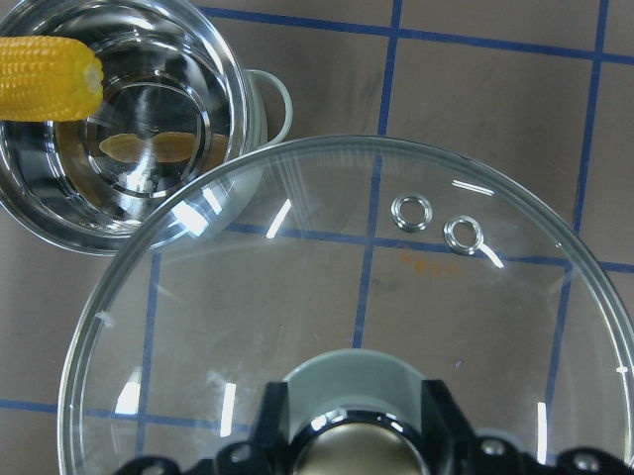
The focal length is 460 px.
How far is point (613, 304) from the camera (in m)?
0.189
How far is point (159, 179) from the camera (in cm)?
47.7
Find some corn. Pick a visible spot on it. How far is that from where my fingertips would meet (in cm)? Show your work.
Where the fingertips would meet: pixel (354, 406), depth ≈ 16.0 cm
Corn: pixel (52, 74), depth ≈ 27.9 cm
Ahead = object depth - fingertip depth = 27.9 - 16.0 = 11.9 cm
Right of the fingertips ≈ -17.7 cm
Down from the fingertips ≈ -15.8 cm
Distance = √(ahead² + right² + down²) = √(11.9² + (-17.7)² + (-15.8)²) = 26.5 cm
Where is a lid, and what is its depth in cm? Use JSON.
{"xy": [498, 274], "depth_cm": 50.2}
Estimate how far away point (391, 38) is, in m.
0.515
